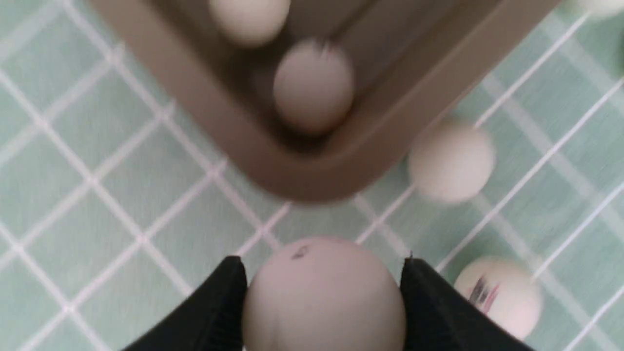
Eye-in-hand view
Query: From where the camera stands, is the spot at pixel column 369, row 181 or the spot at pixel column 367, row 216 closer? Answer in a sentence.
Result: The spot at pixel column 369, row 181 is nearer the lens.
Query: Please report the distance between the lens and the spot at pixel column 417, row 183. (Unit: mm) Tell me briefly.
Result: 221 mm.
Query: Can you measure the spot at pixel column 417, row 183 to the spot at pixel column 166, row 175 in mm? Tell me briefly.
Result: roughly 127 mm
